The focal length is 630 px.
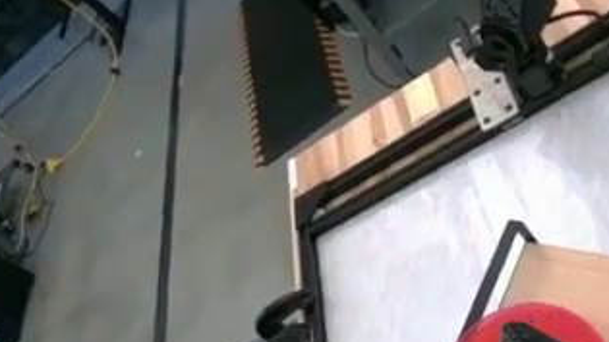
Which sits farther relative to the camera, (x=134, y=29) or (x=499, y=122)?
(x=134, y=29)

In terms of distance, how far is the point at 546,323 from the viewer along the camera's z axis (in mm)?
387

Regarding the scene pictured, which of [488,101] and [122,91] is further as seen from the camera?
[122,91]

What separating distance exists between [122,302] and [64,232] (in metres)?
0.968

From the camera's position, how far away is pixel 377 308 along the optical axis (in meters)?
0.741

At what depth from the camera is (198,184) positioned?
2876 mm

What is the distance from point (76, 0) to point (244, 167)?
2502mm

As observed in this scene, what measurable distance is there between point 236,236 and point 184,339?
438 millimetres

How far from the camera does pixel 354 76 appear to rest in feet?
8.298

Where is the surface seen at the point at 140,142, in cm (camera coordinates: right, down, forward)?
(-89.1, -14.9, 353.5)

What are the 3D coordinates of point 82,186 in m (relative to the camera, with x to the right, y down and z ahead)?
(-1.272, 0.098, 3.708)

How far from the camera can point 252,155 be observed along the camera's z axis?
2.713 m

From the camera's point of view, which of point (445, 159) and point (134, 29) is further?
point (134, 29)

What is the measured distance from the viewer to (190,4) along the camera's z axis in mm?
4190

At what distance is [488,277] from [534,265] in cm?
4.4

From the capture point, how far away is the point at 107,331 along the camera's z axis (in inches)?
106.42

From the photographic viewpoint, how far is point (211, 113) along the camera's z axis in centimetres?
317.2

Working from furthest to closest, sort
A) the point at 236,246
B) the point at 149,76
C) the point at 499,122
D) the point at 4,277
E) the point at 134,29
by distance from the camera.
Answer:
the point at 134,29 > the point at 149,76 > the point at 4,277 > the point at 236,246 > the point at 499,122

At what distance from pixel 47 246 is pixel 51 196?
446 mm

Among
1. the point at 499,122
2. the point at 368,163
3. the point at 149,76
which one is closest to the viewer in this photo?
the point at 499,122

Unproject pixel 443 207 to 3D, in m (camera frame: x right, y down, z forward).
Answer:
(0.172, 0.046, 0.766)

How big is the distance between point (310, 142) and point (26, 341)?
181.2cm

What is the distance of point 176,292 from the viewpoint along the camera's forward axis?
252.4cm
